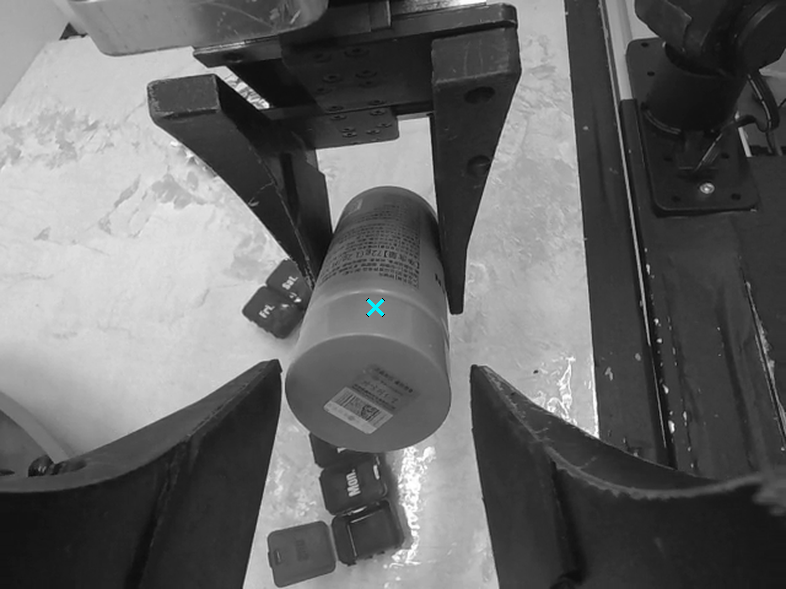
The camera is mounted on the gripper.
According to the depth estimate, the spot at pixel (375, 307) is 13.9 cm from the camera.
